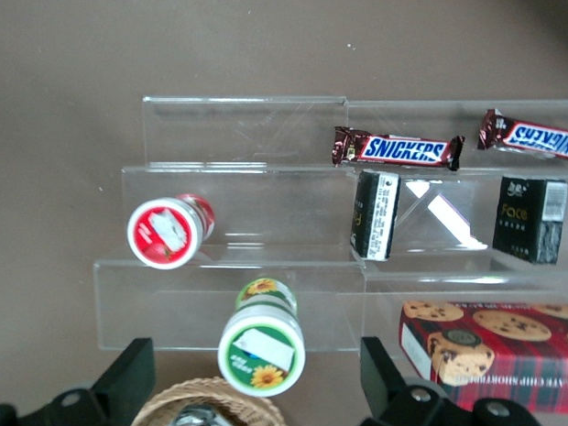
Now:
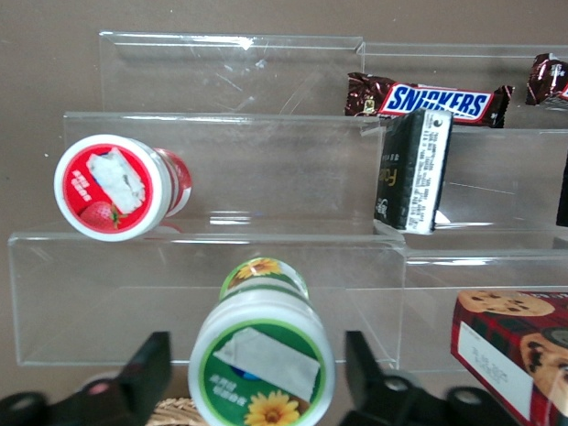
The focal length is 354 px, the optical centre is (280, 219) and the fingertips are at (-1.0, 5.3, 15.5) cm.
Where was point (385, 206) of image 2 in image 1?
[354, 239]
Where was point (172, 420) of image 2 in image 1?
[201, 393]
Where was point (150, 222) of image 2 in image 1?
[190, 256]
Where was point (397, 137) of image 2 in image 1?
[362, 190]
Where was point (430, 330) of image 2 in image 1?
[385, 328]
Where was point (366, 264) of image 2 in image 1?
[338, 282]
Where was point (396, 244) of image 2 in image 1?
[358, 268]
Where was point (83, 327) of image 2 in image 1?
[141, 323]
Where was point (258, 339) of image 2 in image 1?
[258, 335]
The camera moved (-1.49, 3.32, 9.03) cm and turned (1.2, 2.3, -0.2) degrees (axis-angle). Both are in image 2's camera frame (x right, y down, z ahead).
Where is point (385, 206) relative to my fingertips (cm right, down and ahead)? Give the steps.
Match in image 1: (354, 239)
Lens distortion: small
With the camera's turn undone = (354, 239) rotated by (-1.2, -2.3, 0.2) degrees = (339, 247)
Disparity in x = 339 − 385 = -46 px
Pixels from centre = 339 − 280 = 59 px
Depth = (focal length × move right − pixels from centre × move ahead) / disparity = (354 × (-1.49) − 59 × 9.03) / (-46) = (-527.46 − 532.77) / (-46) = -1060.23 / (-46) = 23.0 cm
Right of the camera = (x − centre x) × depth / focal length = (385 − 280) × 23.0 / 354 = 6.8 cm
Down from the camera = (y − centre y) × depth / focal length = (206 − 219) × 23.0 / 354 = -0.8 cm
Offset = (right, down, depth) − fingertips = (6.8, -0.8, 23.0) − (-1.0, 5.3, 15.5) = (7.8, -6.1, 7.5) cm
If I closed now, would that point be between the fingertips? no
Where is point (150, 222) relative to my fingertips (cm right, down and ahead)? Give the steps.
Match in image 1: (190, 256)
Lens distortion: small
With the camera's turn undone = (190, 256) rotated by (-1.2, -2.3, 0.2) degrees = (174, 264)
Disparity in y = 264 − 222 = 42 px
Pixels from centre = 264 − 219 = 45 px
Depth = (focal length × move down − pixels from centre × move ahead) / disparity = (354 × 3.32 − 45 × 9.03) / 42 = (1175.28 − 406.35) / 42 = 768.93 / 42 = 18.3 cm
Right of the camera = (x − centre x) × depth / focal length = (150 − 280) × 18.3 / 354 = -6.7 cm
Down from the camera = (y − centre y) × depth / focal length = (222 − 219) × 18.3 / 354 = 0.2 cm
Offset = (right, down, depth) − fingertips = (-6.7, 0.2, 18.3) − (-1.0, 5.3, 15.5) = (-5.7, -5.1, 2.8) cm
If I closed now, would that point be between the fingertips? no
